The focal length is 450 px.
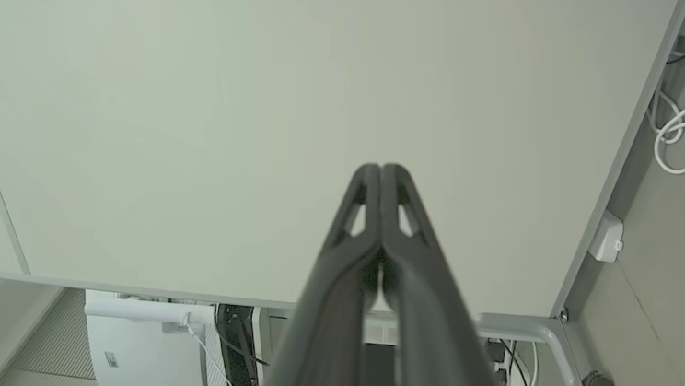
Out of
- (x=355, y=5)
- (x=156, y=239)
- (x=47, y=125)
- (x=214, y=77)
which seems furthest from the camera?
(x=156, y=239)

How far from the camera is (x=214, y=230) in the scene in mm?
928

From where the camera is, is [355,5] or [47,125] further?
[47,125]

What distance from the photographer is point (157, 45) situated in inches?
28.10

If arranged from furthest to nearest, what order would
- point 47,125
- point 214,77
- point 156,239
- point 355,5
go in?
point 156,239 → point 47,125 → point 214,77 → point 355,5

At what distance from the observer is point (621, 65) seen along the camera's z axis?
662mm

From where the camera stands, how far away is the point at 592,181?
0.788 metres

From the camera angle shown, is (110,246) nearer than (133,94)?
No

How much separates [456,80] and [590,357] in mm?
696

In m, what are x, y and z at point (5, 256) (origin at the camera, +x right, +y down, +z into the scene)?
(-0.713, 0.133, 1.016)

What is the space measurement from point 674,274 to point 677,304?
0.159ft

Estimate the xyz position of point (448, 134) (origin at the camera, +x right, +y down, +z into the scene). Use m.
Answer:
(0.182, -0.100, 0.761)

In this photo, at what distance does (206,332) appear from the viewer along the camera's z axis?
1.170 metres

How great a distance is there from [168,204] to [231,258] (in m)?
0.169

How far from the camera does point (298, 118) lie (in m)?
0.767

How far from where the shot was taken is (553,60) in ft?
2.192

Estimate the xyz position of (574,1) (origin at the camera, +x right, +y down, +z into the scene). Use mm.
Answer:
(343, -283, 615)

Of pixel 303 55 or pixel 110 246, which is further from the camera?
pixel 110 246

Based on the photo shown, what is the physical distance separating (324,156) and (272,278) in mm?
331

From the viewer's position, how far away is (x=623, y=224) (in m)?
0.856

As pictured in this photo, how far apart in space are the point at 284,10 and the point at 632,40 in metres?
0.539

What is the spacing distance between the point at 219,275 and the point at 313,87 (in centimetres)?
48.9

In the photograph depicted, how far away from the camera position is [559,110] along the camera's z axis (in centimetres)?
71.5
